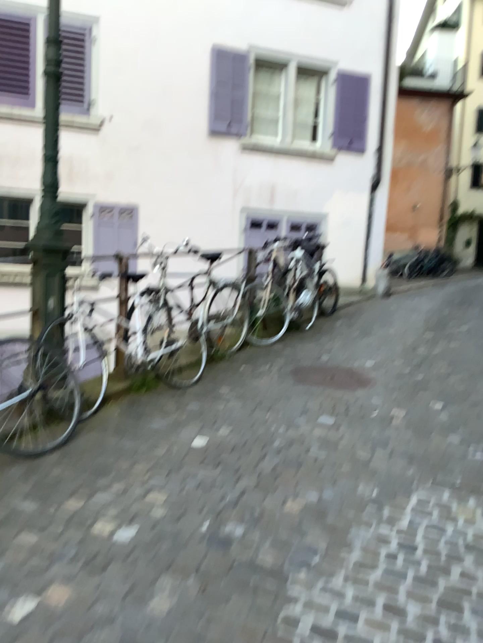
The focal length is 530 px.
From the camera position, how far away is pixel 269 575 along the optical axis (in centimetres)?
193

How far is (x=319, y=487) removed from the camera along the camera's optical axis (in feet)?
8.54

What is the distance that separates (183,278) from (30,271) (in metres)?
1.38

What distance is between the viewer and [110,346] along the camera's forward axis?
3.69m

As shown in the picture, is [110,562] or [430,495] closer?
[110,562]

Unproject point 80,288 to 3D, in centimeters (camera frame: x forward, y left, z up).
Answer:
(336, 101, 16)

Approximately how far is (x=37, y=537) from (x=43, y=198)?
204 cm

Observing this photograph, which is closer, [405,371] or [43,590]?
[43,590]

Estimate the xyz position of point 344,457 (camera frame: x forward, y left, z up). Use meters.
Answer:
(2.94, -0.58, -0.79)

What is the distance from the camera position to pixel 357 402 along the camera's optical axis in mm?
3826

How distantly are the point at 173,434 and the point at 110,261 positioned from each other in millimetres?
1476

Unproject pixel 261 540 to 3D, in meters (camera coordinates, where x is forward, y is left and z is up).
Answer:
(2.14, -0.09, -0.91)

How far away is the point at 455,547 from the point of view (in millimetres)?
2154

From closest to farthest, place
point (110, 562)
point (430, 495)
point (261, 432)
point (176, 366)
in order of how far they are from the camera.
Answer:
point (110, 562) → point (430, 495) → point (261, 432) → point (176, 366)

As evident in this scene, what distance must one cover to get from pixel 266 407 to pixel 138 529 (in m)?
1.61

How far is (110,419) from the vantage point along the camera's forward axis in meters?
3.28

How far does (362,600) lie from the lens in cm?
183

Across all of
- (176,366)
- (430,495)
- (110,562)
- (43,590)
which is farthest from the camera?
(176,366)

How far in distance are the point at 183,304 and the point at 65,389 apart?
1.28 metres

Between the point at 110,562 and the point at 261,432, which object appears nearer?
the point at 110,562

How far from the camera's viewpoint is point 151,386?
12.9 feet

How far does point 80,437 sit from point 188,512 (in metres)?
0.98

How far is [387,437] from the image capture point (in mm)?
3236
